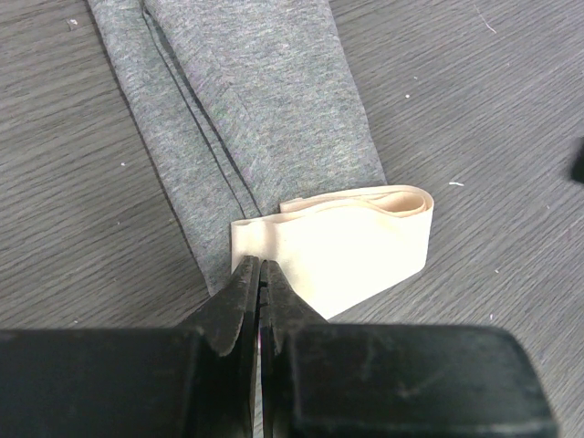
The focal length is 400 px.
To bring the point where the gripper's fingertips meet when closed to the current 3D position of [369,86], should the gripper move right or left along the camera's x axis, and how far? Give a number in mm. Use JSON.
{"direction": "right", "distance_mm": 49}

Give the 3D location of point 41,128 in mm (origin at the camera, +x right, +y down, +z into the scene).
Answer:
(-84, -31, 126)

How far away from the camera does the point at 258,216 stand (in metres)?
0.146

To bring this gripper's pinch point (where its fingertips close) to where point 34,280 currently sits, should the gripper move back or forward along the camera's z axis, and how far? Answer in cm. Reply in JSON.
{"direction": "back", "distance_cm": 2.7}

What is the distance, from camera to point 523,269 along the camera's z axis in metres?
0.222

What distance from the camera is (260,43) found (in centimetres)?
14.8

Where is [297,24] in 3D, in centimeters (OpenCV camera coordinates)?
(0.2, -7.6, 15.3)

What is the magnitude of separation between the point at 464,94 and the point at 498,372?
0.210 metres

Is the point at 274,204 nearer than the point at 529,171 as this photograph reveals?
Yes

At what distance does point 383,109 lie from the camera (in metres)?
0.190

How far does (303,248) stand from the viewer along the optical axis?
5.76 inches

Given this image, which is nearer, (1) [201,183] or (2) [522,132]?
(1) [201,183]

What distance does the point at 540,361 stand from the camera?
221 millimetres

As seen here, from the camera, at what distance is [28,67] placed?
0.126 meters

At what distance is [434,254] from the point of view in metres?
0.195

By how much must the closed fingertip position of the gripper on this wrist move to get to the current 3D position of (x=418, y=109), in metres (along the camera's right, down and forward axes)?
(0.075, -0.073, 0.050)

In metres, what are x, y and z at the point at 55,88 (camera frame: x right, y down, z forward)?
(-0.081, -0.045, 0.129)

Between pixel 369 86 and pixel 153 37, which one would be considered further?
pixel 369 86

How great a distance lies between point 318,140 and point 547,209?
0.524ft

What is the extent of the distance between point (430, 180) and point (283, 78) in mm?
92

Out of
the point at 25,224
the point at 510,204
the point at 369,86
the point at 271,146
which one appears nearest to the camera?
the point at 25,224

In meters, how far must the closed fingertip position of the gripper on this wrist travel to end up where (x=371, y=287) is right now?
0.046

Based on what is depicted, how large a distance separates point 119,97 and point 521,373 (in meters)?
0.144

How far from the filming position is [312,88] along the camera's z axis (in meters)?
0.154

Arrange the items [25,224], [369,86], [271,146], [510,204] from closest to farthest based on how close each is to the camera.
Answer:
[25,224]
[271,146]
[369,86]
[510,204]

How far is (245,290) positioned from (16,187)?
8.4 cm

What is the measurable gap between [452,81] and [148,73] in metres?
0.155
